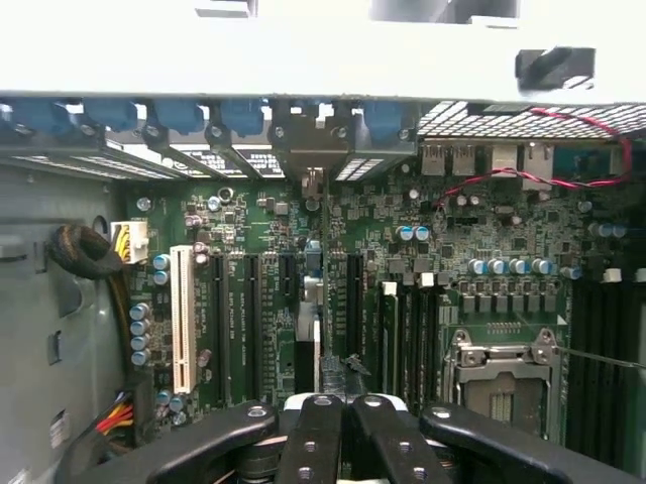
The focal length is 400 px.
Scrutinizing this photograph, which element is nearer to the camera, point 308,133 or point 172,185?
point 308,133

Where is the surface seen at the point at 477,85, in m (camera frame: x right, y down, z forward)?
(0.036, -0.037, 0.090)

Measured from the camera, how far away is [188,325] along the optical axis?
230 millimetres

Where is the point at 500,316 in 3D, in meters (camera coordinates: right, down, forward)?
(0.112, 0.044, 0.248)

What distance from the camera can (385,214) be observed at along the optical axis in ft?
0.79

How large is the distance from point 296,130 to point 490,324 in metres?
0.19

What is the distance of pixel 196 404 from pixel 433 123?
210 mm

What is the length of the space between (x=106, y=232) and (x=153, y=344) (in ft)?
0.24

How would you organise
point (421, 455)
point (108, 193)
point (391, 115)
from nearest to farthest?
point (421, 455) < point (391, 115) < point (108, 193)

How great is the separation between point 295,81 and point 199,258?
0.531 feet

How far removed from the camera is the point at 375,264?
243 millimetres

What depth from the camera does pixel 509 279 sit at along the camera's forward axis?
247 millimetres

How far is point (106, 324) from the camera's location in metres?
0.23

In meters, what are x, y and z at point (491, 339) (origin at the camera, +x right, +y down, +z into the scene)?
(0.106, 0.058, 0.249)

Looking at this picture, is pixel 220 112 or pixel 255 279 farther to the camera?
pixel 255 279

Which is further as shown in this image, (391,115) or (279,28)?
(391,115)

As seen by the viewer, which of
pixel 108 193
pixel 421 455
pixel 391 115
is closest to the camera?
pixel 421 455

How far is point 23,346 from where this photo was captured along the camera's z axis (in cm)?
16.0

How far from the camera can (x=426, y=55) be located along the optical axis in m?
0.09

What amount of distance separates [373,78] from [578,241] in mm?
221

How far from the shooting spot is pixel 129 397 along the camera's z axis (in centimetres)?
21.9

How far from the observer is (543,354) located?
24.7 centimetres

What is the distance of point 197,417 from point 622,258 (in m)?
0.28
